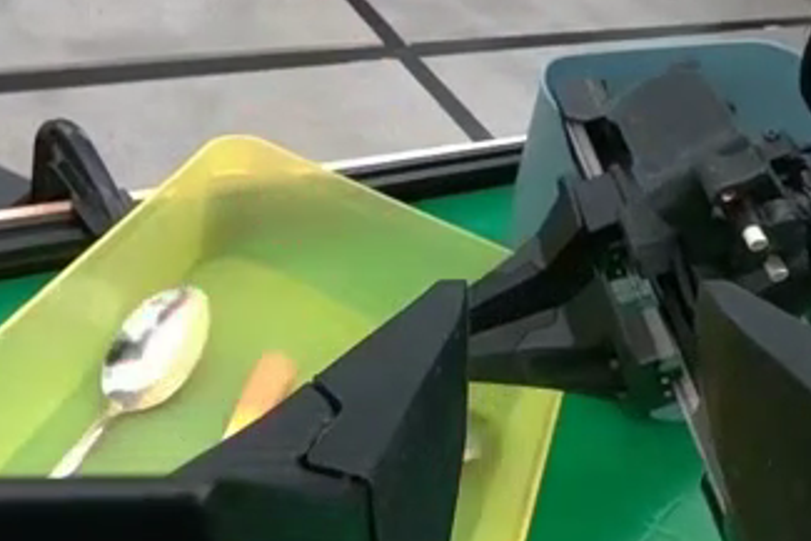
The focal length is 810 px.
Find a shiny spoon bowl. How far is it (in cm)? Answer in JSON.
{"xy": [160, 342], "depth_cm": 32.9}
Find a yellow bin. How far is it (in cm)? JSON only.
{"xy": [310, 255], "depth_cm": 39.4}
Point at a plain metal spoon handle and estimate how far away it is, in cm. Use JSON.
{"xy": [78, 452], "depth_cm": 30.0}
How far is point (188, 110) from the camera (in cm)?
174.4
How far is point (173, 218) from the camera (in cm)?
34.8
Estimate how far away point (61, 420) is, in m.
0.307
